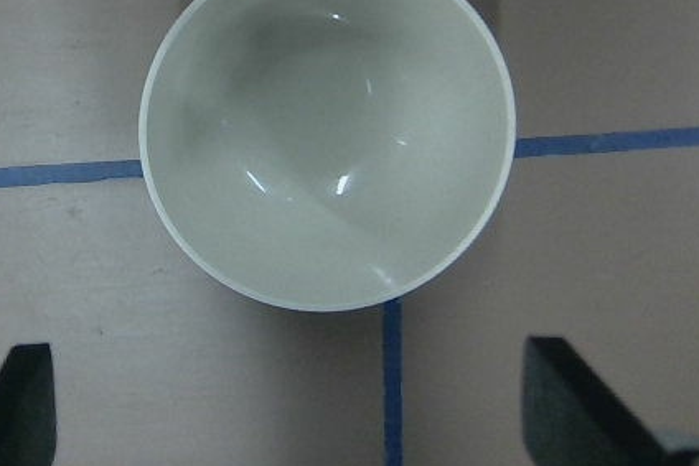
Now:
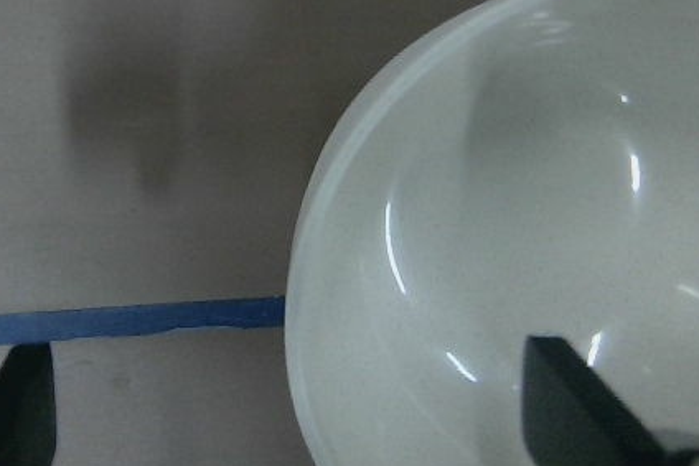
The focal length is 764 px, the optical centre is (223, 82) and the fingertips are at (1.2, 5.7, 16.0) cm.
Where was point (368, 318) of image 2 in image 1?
[204, 165]
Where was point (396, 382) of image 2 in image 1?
[224, 201]
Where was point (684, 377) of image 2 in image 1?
[392, 190]
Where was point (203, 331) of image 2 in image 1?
[125, 180]
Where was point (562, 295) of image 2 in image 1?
[326, 147]
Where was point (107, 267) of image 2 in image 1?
[63, 138]
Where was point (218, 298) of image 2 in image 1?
[133, 159]
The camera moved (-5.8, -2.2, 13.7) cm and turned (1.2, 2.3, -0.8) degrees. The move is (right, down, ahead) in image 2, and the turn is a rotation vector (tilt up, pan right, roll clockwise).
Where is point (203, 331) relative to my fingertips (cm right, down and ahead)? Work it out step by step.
Match in image 1: (125, 180)
Lens distortion: small
Corrected for the turn = (125, 180) rotated by (-1.2, -2.3, 0.8) degrees = (92, 195)
Disparity in y = 195 - 331 = -136 px
Pixels from centre = 195 - 82 = 113 px
Depth = (focal length * move down - pixels from centre * move ahead) / disparity = (764 * (-2.2) - 113 * 13.7) / (-136) = (-1680.8 - 1548.1) / (-136) = -3228.9 / (-136) = 23.7 cm
Right of the camera = (x - centre x) * depth / focal length = (203 - 223) * 23.7 / 764 = -0.6 cm
Down from the camera = (y - centre y) * depth / focal length = (331 - 82) * 23.7 / 764 = 7.7 cm
From the fingertips = (right, down, depth) - fingertips = (-0.6, 7.7, 23.7) - (1.2, 5.7, 16.0) = (-1.8, 2.0, 7.7) cm
If I closed now, would that point be between the fingertips? no
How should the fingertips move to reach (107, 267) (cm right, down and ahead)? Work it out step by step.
Match in image 1: (63, 138)
Lens distortion: small
Corrected for the turn = (63, 138) rotated by (-1.2, -2.3, 0.8) degrees = (29, 152)
Disparity in y = 152 - 267 = -115 px
Pixels from centre = 152 - 82 = 70 px
Depth = (focal length * move down - pixels from centre * move ahead) / disparity = (764 * (-2.2) - 70 * 13.7) / (-115) = (-1680.8 - 959) / (-115) = -2639.8 / (-115) = 23.0 cm
Right of the camera = (x - centre x) * depth / focal length = (107 - 223) * 23.0 / 764 = -3.5 cm
Down from the camera = (y - centre y) * depth / focal length = (267 - 82) * 23.0 / 764 = 5.6 cm
From the fingertips = (right, down, depth) - fingertips = (-3.5, 5.6, 23.0) - (1.2, 5.7, 16.0) = (-4.7, -0.1, 7.0) cm
If I closed now, would that point be between the fingertips? no
